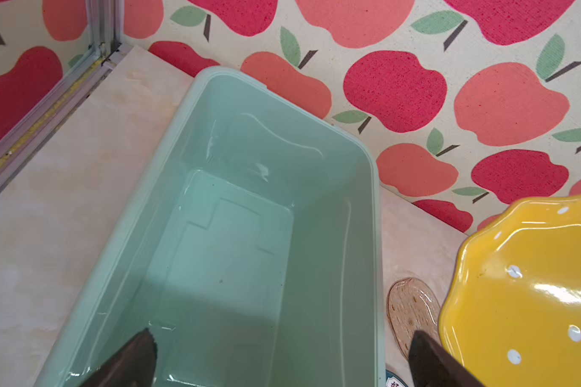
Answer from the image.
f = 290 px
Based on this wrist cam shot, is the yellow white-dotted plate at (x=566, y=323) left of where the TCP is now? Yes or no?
no
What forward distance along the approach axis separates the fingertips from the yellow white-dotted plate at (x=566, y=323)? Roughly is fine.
6 cm ahead.
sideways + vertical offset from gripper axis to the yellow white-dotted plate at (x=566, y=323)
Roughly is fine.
It's 19 cm right and 7 cm down in the gripper's frame.
